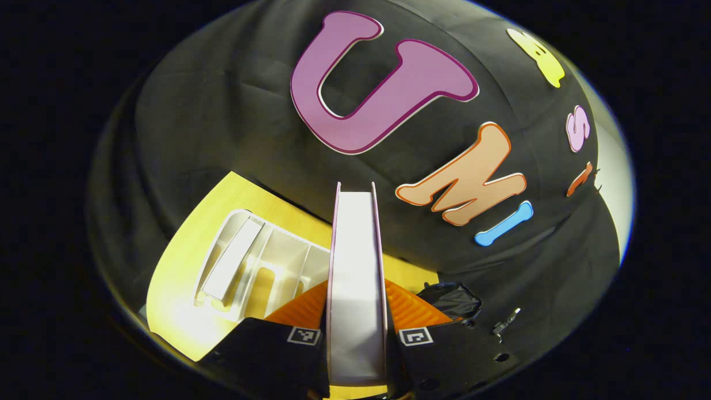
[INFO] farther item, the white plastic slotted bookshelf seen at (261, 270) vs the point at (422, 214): point at (422, 214)
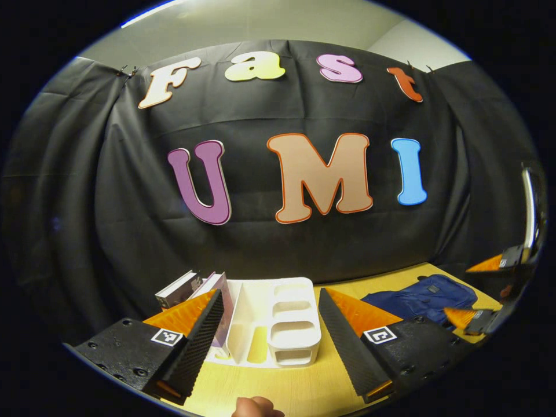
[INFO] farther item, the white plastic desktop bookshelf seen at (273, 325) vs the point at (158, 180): point at (158, 180)
